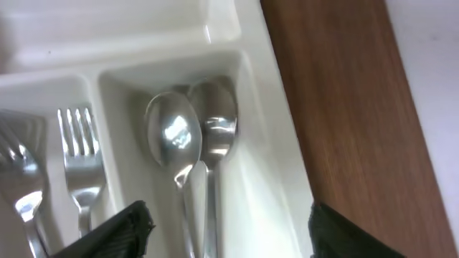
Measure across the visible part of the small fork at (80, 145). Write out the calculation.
Actual size ≈ 7.6 cm
Edge pixels: (75, 108), (90, 211)
Apparent size = √((90 − 75)² + (211 − 108)²) = 104 px
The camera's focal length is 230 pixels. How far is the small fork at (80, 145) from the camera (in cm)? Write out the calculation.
Depth = focal length × actual size ÷ apparent size = 230 × 7.6 ÷ 104 = 16.8 cm
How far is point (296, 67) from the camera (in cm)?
24.3
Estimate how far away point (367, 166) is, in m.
0.243
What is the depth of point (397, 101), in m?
0.261
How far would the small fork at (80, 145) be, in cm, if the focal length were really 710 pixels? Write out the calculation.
Depth = focal length × actual size ÷ apparent size = 710 × 7.6 ÷ 104 = 51.9 cm
